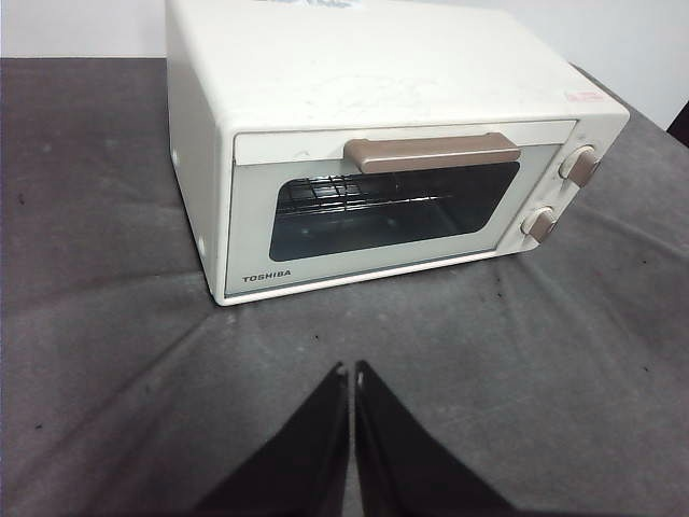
Depth ordering question: the spot at pixel <181, 195> in front of the oven @ <377, 65> relative to the camera? Yes or no?
Answer:
no
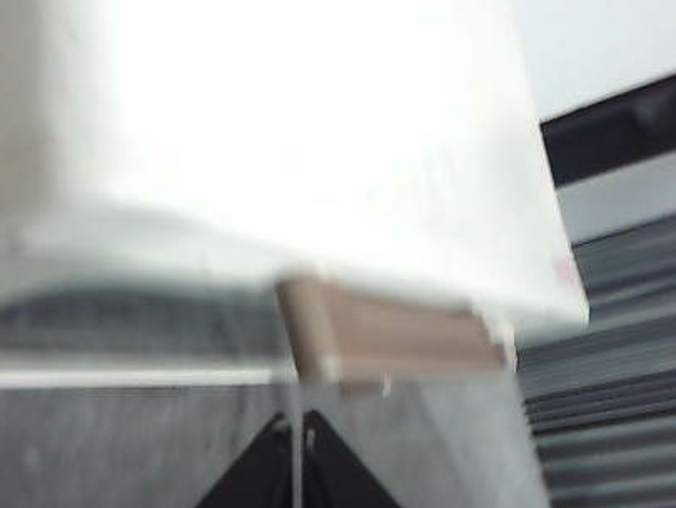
Depth ordering question: the spot at pixel <176, 502> in front of the spot at pixel <451, 204> relative to the camera? Yes or no?
Answer:
no
